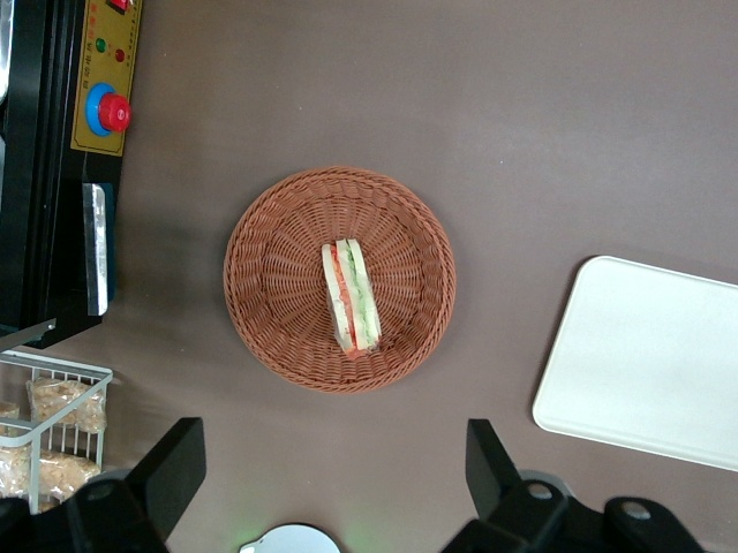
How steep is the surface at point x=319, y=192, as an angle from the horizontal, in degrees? 53
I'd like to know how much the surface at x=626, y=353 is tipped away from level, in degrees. 0
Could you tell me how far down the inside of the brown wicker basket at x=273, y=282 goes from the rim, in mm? 45
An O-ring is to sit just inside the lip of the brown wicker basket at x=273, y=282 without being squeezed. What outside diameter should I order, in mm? 274
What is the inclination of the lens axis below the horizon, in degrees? 77
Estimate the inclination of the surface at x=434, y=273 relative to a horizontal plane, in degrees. 63
